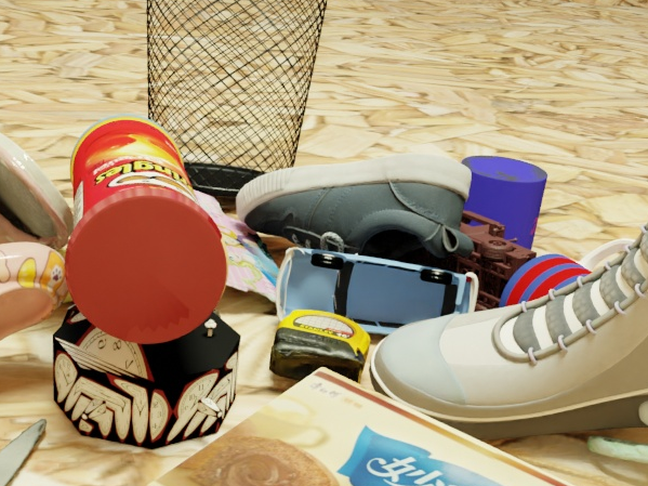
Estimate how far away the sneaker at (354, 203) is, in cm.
81.5
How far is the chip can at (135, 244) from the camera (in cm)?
61.9
